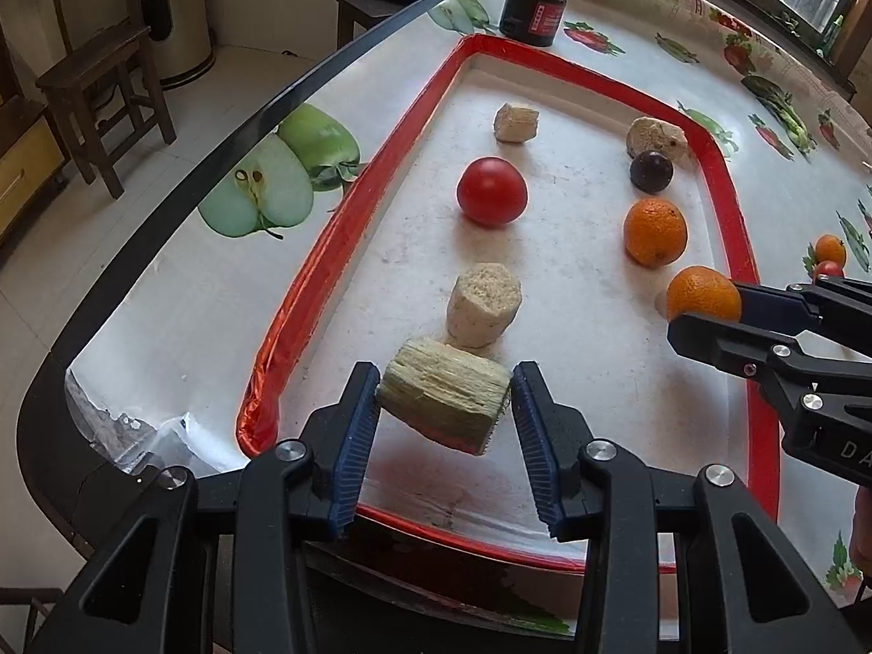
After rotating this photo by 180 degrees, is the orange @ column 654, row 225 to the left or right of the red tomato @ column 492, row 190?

Left

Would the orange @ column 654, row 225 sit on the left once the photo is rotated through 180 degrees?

Yes

